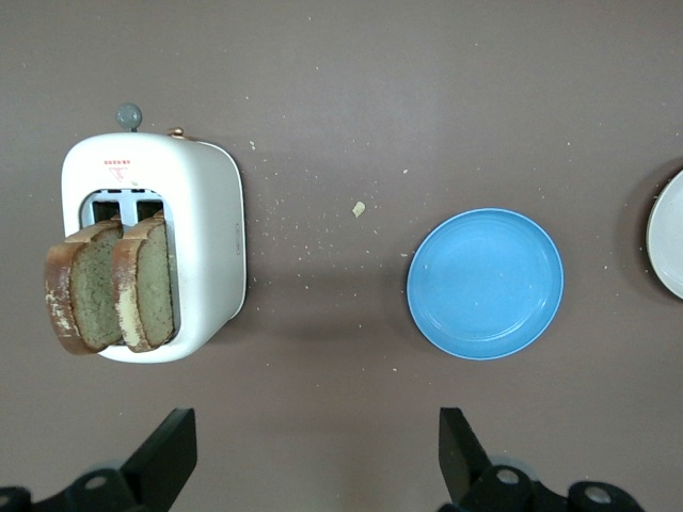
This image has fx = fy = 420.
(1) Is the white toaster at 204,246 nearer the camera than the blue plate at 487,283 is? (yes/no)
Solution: Yes
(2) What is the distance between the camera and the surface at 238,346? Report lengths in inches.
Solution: 22.4 in
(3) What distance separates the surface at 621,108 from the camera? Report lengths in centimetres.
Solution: 50.1 cm
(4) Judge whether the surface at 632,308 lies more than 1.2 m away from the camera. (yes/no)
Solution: No
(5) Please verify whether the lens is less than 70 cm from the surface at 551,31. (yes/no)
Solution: Yes
